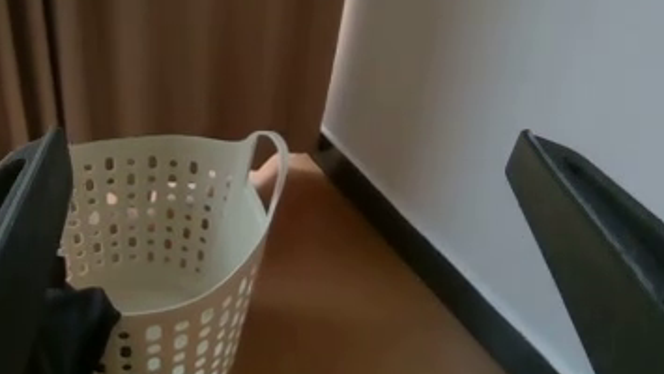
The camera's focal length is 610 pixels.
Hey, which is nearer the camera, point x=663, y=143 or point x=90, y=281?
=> point x=663, y=143
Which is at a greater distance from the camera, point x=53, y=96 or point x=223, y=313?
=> point x=53, y=96
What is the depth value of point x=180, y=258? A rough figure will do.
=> approx. 43 inches
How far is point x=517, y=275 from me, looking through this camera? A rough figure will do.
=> approx. 43 inches
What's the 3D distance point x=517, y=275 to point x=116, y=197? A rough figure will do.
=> approx. 27 inches
